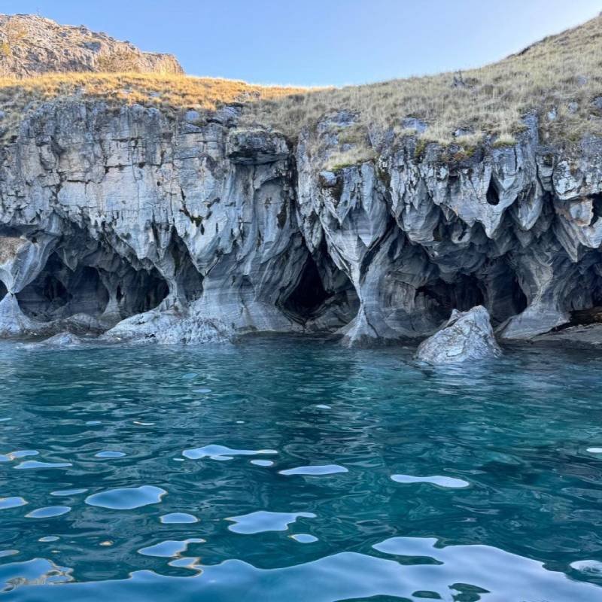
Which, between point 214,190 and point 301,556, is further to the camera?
point 214,190

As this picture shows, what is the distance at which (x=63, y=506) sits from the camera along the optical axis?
6809mm

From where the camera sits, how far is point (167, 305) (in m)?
33.2

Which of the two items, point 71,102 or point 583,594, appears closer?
point 583,594

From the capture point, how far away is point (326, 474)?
8.11m

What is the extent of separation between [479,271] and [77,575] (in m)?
27.8

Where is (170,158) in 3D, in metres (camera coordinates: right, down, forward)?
(-7.47, -8.16, 32.06)

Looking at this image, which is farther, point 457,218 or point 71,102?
point 71,102

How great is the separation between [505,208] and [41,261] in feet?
87.7

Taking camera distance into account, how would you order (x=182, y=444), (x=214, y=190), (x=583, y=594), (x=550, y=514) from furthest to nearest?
(x=214, y=190) > (x=182, y=444) > (x=550, y=514) > (x=583, y=594)

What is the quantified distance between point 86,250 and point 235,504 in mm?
32052

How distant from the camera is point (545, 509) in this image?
6.82 meters

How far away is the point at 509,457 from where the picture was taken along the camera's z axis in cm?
900

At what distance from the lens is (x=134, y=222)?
3262 cm

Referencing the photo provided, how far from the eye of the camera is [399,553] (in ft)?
18.5

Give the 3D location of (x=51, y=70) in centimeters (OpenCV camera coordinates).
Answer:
(-3181, -2942, 7150)

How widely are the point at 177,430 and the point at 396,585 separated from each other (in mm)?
6391

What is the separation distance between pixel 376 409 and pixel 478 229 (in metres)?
16.6

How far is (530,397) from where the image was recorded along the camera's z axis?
45.2ft

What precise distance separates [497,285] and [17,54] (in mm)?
66524

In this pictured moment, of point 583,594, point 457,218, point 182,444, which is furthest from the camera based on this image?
point 457,218

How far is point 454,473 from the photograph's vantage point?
8.19 m

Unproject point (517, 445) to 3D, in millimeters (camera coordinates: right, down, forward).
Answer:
(3756, 2502, 9734)
